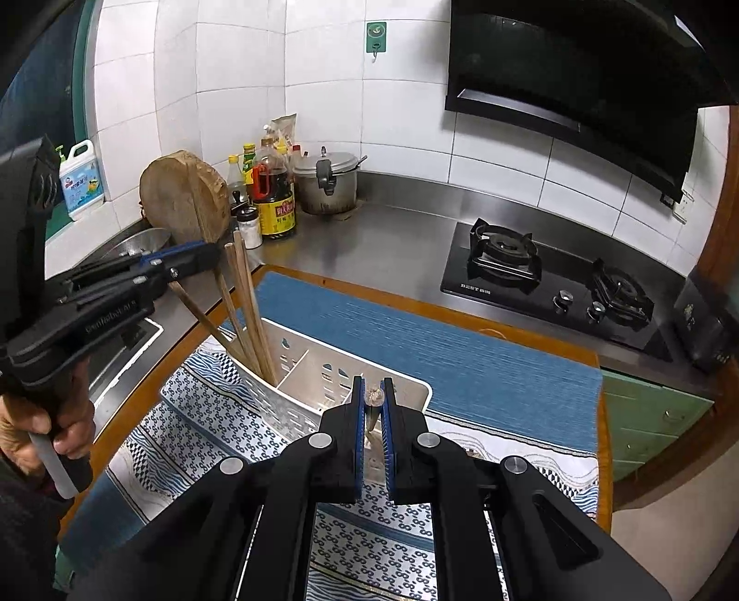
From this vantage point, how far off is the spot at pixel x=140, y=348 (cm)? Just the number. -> 44.1
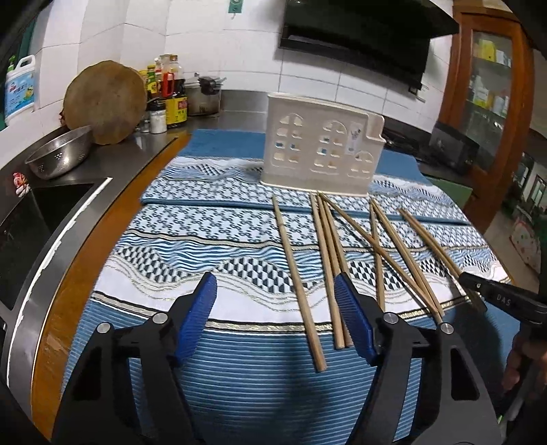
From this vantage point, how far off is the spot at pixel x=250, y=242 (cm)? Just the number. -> 23.9
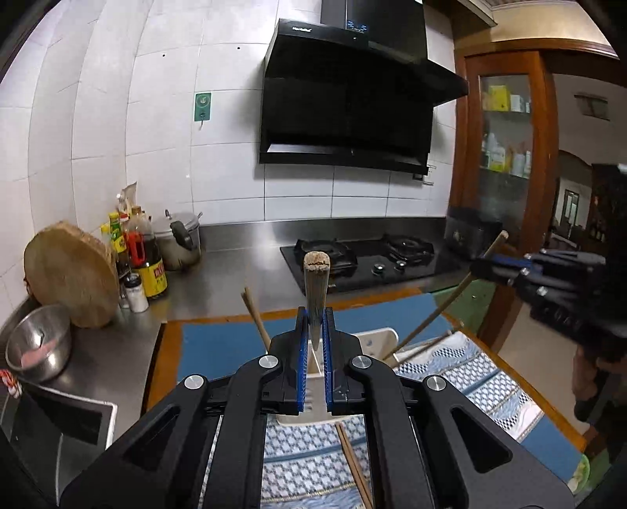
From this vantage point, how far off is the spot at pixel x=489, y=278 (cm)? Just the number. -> 15.0
